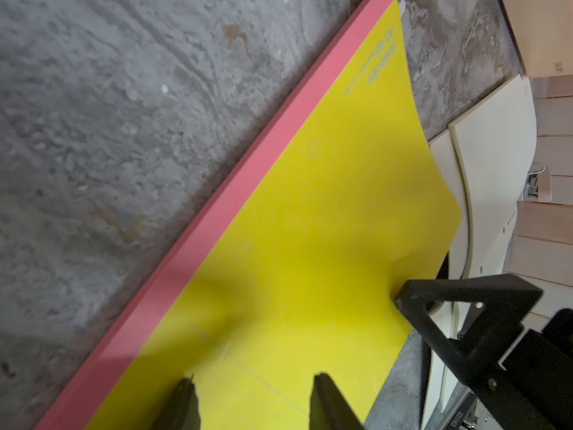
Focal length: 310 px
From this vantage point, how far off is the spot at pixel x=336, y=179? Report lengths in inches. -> 5.3 in
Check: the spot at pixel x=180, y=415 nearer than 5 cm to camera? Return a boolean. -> false
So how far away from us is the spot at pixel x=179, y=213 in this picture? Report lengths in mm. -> 86 mm
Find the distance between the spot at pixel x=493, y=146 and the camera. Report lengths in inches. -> 12.0 in
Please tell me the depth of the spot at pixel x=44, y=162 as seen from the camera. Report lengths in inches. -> 2.4 in
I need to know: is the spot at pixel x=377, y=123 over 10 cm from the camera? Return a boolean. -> true
